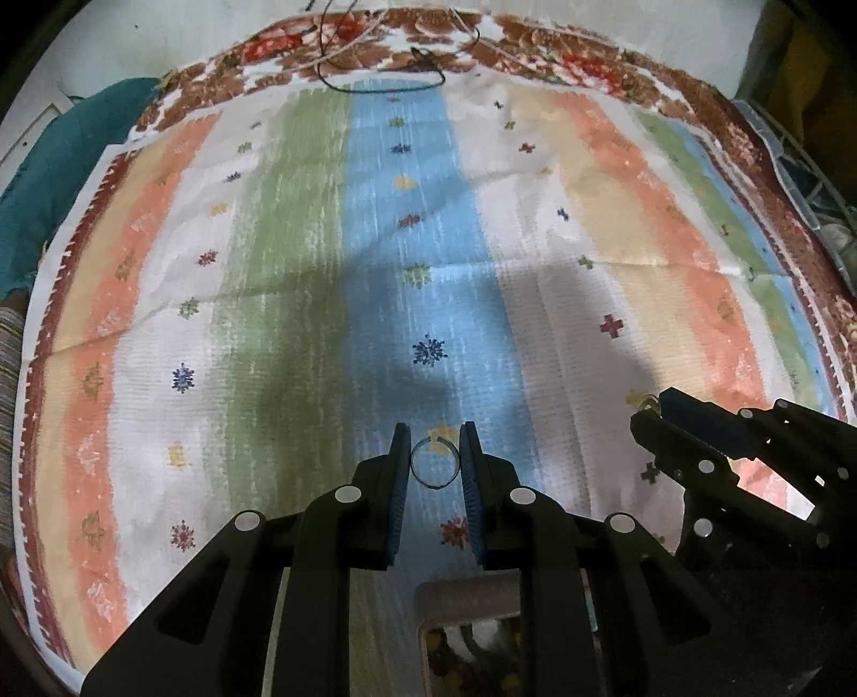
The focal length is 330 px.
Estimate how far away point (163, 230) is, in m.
0.247
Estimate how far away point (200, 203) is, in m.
0.261
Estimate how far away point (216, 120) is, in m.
0.328
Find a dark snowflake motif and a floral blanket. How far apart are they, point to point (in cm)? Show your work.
Dark snowflake motif: pixel (427, 351), depth ≈ 21.8 cm
Floral blanket: pixel (555, 236), depth ≈ 26.0 cm
Offset in the image plane ≈ 14.9 cm
Depth offset = 26.0 − 21.8 = 4.2 cm
Distance = √(offset in the image plane² + depth offset²) = √(14.9² + 4.2²) = 15.5 cm
